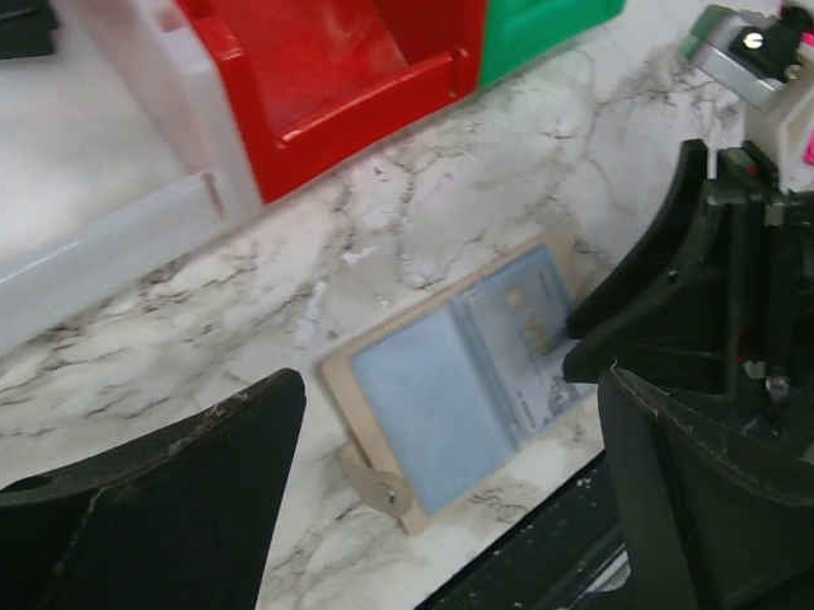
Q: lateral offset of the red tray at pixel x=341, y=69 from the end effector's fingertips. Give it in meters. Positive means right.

-0.058

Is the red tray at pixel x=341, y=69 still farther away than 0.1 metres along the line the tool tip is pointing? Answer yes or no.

yes

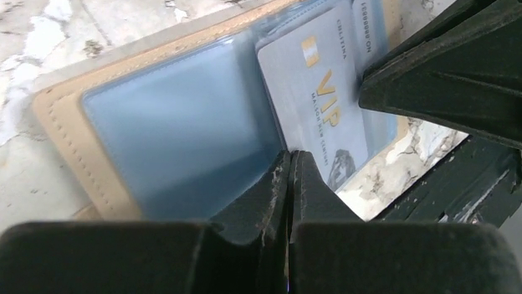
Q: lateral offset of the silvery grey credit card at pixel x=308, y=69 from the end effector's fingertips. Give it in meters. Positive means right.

0.005

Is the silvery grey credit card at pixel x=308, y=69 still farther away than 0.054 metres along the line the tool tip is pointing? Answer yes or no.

no

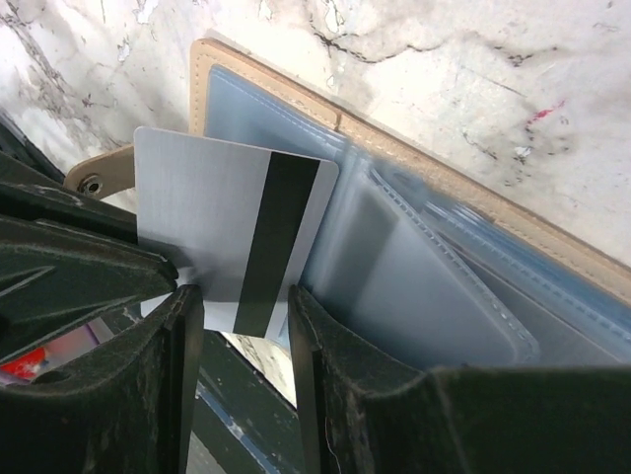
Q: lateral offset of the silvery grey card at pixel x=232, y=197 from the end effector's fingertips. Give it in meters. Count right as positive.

-0.003

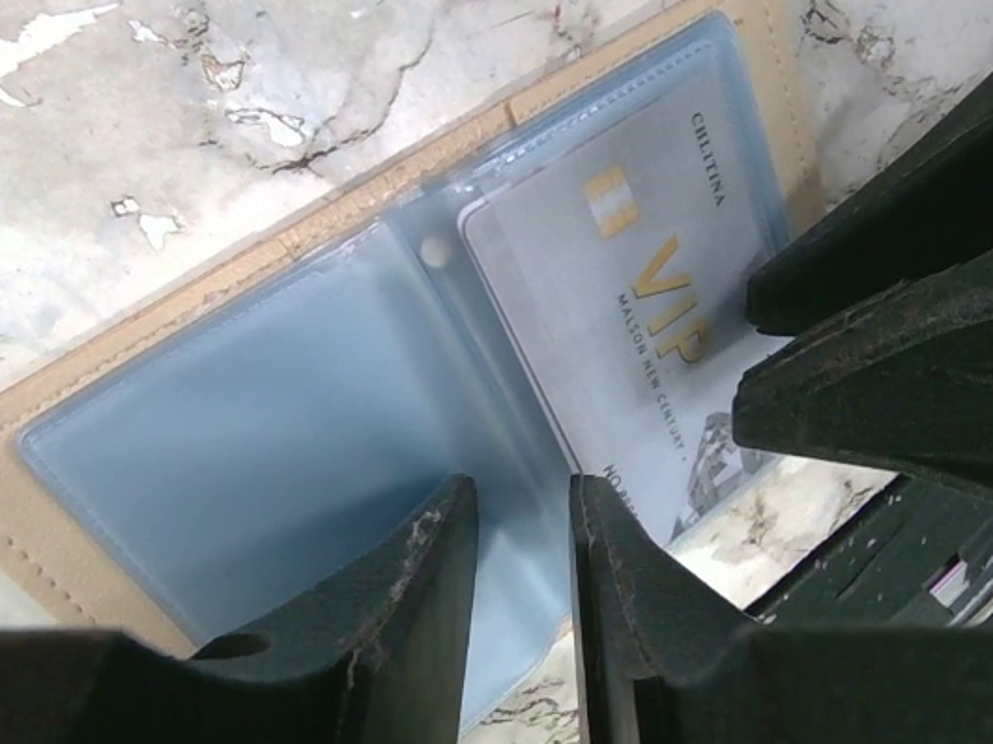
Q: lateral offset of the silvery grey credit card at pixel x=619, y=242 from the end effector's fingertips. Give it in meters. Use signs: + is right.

0.017

